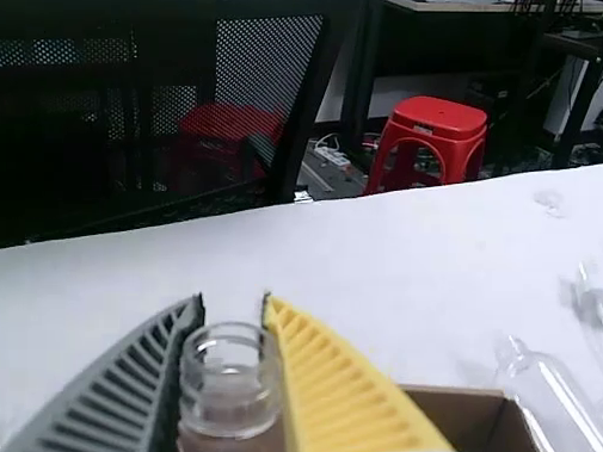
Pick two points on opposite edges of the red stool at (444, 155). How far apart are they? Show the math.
Real size ≈ 30.4 cm
Opposite edges: (380, 141), (480, 164)
Apparent size = √((480 − 380)² + (164 − 141)²) = 103 px
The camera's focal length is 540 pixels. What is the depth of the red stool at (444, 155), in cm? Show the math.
Distance = focal length × real size / apparent size = 540 × 30.4 / 103 = 159.4 cm
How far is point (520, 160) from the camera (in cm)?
207.0
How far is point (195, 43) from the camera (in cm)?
47.3
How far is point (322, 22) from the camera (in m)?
0.500
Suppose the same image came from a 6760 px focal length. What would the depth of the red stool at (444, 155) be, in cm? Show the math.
Distance = focal length × real size / apparent size = 6760 × 30.4 / 103 = 1995.2 cm
